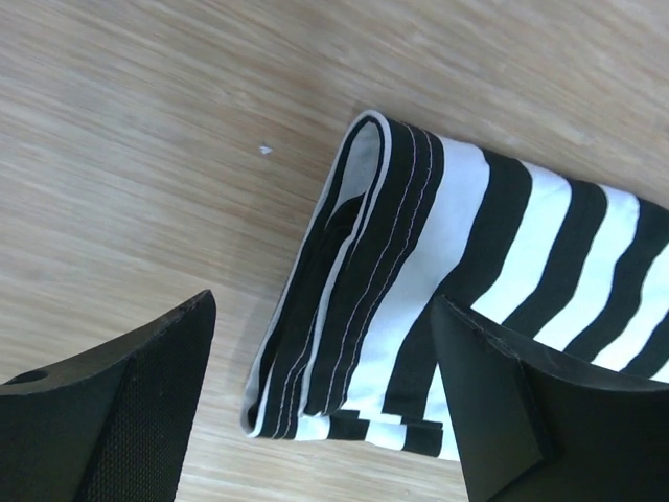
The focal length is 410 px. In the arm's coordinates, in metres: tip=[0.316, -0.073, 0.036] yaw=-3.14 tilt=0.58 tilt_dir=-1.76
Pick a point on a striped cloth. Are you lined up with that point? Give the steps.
Striped cloth: at (423, 214)
Spot straight below the gripper: (324, 298)
Offset right in the image ≈ 0.035 m
Offset up in the image ≈ 0.032 m
Image right, in the arm's axes = (cos(yaw), sin(yaw)) = (cos(-3.14), sin(-3.14)) = (-1.000, -0.002)
Image up, in the arm's axes = (-sin(yaw), cos(yaw)) = (0.002, -1.000)
Move = offset right · image right + offset up · image up = 0.035 · (-1.000, -0.002) + 0.032 · (0.002, -1.000) = (-0.035, -0.032) m
New position = tip + move = (0.316, -0.073) + (-0.035, -0.032) = (0.281, -0.105) m
Distance to move = √((-0.035)² + (-0.032)²) = 0.047 m
Lined up (within 0.02 m)? 0.047 ≥ 0.02, so no
